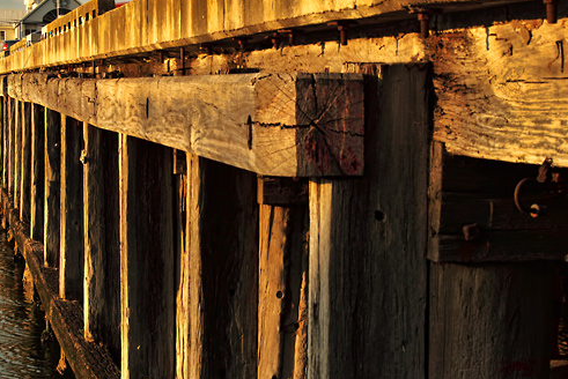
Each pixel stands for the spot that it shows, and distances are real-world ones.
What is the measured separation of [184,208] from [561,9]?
5400 millimetres

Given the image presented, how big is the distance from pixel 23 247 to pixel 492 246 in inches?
484

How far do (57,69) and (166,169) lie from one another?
31.2ft

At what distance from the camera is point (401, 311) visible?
8.63 feet

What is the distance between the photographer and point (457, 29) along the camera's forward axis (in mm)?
2760

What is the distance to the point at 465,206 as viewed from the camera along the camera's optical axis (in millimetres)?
2619

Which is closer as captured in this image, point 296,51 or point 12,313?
point 296,51

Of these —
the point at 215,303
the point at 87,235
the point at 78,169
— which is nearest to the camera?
the point at 215,303

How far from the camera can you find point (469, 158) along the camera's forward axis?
2.65m

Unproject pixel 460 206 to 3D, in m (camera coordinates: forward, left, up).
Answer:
(2.62, -0.49, -0.05)

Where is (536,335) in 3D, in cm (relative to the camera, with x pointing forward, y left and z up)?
(270, -71, -41)

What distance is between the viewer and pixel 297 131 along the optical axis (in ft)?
8.61

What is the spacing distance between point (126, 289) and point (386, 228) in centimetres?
398

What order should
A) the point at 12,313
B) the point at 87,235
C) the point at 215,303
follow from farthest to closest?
1. the point at 12,313
2. the point at 87,235
3. the point at 215,303

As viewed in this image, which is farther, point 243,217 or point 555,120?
point 243,217

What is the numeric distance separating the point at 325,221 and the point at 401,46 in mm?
867

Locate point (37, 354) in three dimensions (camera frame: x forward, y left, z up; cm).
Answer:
(1177, 306, -205)

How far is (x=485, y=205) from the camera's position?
8.63 ft

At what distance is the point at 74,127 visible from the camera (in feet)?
34.2

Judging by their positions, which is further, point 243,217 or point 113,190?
point 113,190

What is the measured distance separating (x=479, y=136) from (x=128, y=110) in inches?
129

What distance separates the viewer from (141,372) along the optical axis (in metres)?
6.37

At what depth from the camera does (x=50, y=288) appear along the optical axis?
10806 millimetres
